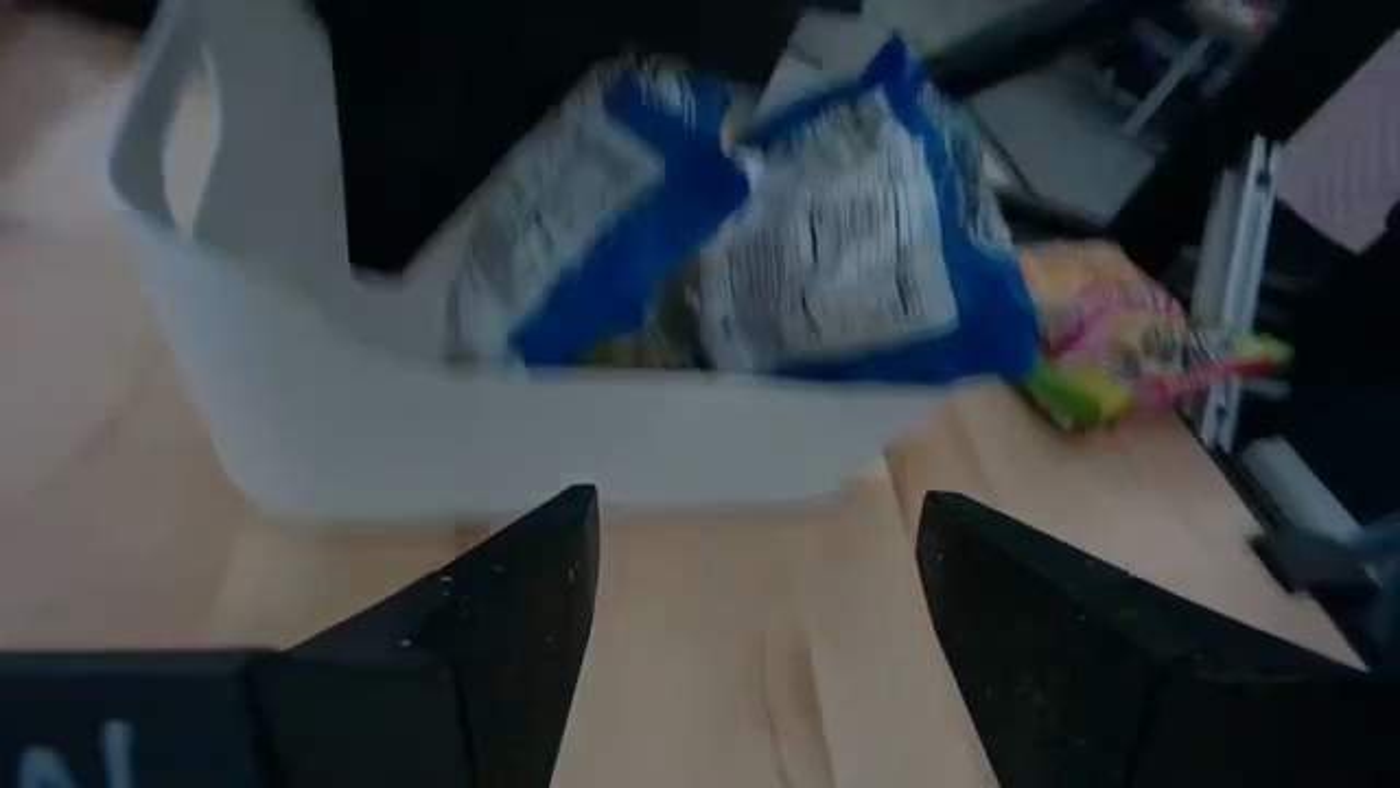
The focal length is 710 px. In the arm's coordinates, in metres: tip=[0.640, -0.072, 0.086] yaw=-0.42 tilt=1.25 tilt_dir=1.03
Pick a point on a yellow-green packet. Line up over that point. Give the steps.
Yellow-green packet: at (1138, 349)
Spot straight below the gripper: (638, 735)
Gap right in the image ≈ 0.192 m
Gap up in the image ≈ 0.170 m
Image right, in the arm's axes = (cos(yaw), sin(yaw)) = (cos(-0.42), sin(-0.42)) = (0.913, -0.408)
Image up, in the arm's axes = (-sin(yaw), cos(yaw)) = (0.408, 0.913)
Move = gap right · image right + gap up · image up = 0.192 · (0.913, -0.408) + 0.170 · (0.408, 0.913) = (0.245, 0.077) m
New position = tip + move = (0.640, -0.072) + (0.245, 0.077) = (0.885, 0.005) m
Distance to move = √(0.245² + 0.077²) = 0.257 m
Lined up before the move (within 0.02 m)? 0.257 ≥ 0.02, so no
